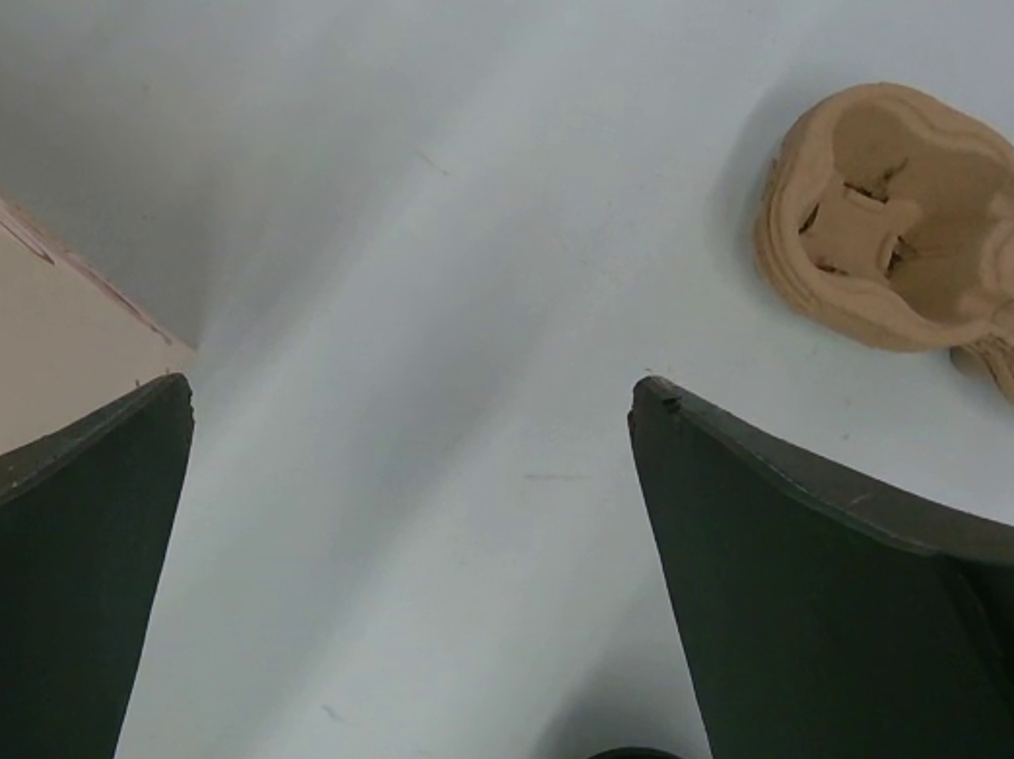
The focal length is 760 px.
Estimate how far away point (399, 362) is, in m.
0.354
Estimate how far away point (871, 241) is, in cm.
35.3
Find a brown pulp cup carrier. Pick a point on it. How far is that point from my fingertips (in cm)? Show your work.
Where the fingertips would meet: pixel (408, 392), depth ≈ 14.9 cm
Brown pulp cup carrier: pixel (892, 228), depth ≈ 35.4 cm
Forward = object depth − fingertip depth = 35.4 − 14.9 = 20.5 cm
Right of the fingertips ≈ 22.6 cm
Down from the fingertips ≈ -5.4 cm
Distance = √(forward² + right² + down²) = √(20.5² + 22.6² + (-5.4)²) = 31.0 cm
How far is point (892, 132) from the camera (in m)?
0.328
